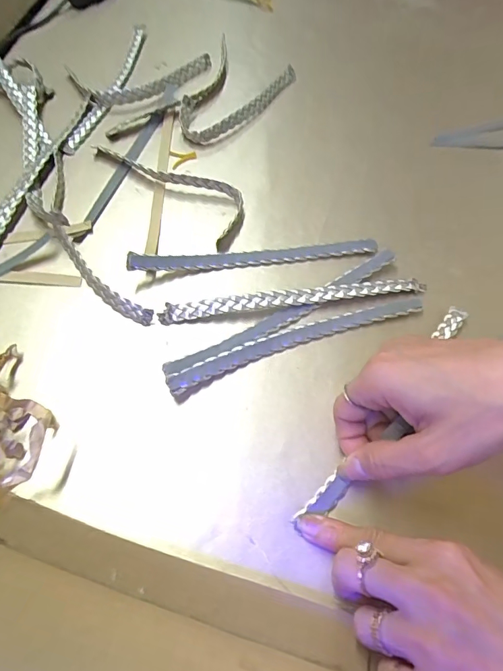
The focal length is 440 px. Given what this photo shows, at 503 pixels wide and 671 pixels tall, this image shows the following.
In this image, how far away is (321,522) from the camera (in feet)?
0.793

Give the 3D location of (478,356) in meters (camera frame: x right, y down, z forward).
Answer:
(0.112, 0.011, 0.216)

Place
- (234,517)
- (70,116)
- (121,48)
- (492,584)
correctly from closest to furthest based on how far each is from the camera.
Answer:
(492,584), (234,517), (70,116), (121,48)

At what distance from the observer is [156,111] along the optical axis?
0.394m

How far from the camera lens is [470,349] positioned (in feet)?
0.730

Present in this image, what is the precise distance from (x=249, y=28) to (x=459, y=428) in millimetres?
464

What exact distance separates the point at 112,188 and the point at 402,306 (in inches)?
9.87

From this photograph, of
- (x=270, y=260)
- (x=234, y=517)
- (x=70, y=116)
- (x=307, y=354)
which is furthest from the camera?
(x=70, y=116)

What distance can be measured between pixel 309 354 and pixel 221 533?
127 millimetres

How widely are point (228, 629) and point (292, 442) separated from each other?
103mm

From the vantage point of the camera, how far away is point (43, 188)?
0.352 m

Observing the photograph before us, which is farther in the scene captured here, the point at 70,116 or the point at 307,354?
the point at 70,116

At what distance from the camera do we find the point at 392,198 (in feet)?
1.239

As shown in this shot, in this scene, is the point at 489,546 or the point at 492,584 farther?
the point at 489,546

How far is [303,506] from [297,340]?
0.352 ft

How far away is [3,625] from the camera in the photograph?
15.9 cm

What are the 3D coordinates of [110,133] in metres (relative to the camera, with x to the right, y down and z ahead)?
(-0.123, -0.177, 0.383)

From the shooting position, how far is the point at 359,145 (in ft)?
1.344

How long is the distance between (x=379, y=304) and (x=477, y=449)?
5.41 inches

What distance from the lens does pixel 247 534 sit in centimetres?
24.6

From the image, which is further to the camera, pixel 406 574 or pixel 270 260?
pixel 270 260

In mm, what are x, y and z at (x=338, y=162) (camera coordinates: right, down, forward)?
(79, -157, 396)

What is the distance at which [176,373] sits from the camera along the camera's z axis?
278mm
